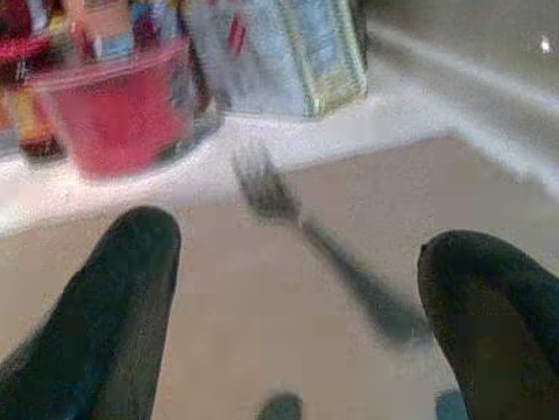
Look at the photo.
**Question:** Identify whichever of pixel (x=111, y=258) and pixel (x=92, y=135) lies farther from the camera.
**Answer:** Pixel (x=92, y=135), it's more distant.

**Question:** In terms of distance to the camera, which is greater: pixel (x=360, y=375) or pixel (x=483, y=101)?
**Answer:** I think pixel (x=483, y=101).

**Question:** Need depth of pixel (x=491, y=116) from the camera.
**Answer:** That's 0.351 meters.

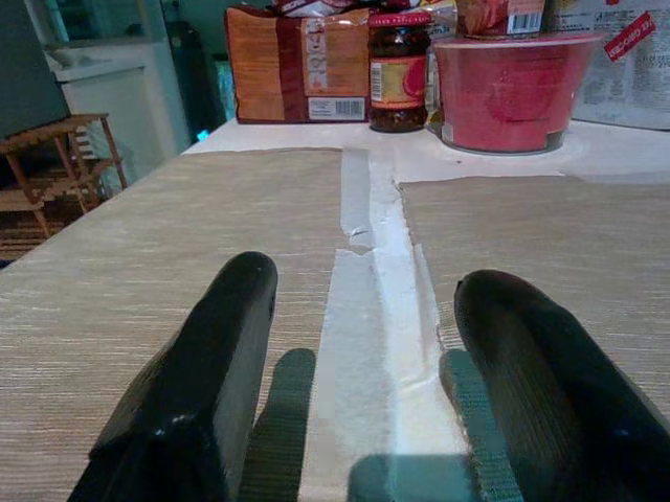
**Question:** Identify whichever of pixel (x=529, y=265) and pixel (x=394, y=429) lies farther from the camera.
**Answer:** Pixel (x=529, y=265), it's more distant.

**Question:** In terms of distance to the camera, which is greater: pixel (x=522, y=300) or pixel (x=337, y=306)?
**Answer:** I think pixel (x=337, y=306).

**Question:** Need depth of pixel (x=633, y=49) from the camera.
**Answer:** That's 0.371 meters.

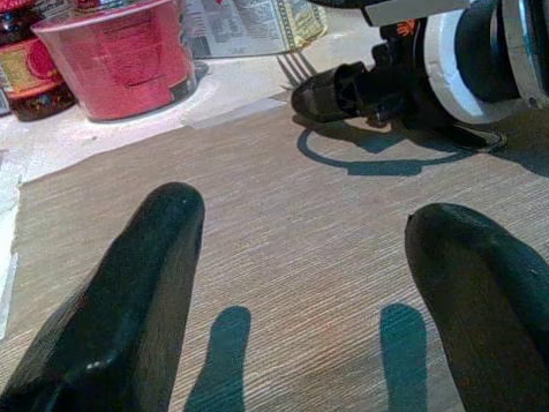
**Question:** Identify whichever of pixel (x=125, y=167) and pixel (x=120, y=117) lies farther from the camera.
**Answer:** Pixel (x=120, y=117), it's more distant.

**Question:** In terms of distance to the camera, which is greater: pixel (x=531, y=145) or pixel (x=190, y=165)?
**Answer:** I think pixel (x=190, y=165).

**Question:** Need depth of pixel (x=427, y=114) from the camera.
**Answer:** That's 0.222 meters.

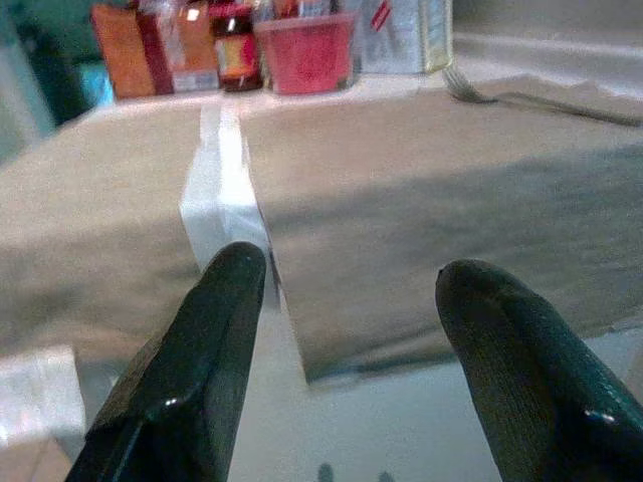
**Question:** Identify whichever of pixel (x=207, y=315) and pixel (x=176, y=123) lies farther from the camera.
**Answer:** Pixel (x=176, y=123), it's more distant.

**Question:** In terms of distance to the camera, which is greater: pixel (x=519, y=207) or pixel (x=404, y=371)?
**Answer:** I think pixel (x=404, y=371).

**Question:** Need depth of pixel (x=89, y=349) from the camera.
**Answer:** That's 0.264 meters.

